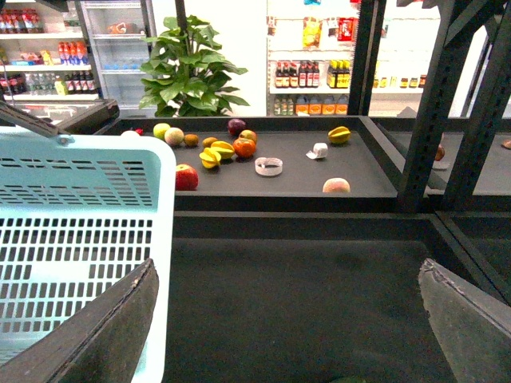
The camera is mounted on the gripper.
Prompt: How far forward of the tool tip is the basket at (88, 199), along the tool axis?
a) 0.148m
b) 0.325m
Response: b

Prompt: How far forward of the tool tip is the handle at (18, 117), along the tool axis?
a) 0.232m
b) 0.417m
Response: a

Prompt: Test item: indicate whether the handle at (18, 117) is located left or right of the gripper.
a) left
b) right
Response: a

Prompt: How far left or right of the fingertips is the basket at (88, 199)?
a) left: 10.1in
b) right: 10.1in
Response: a

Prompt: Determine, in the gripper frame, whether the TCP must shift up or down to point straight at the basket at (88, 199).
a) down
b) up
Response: a

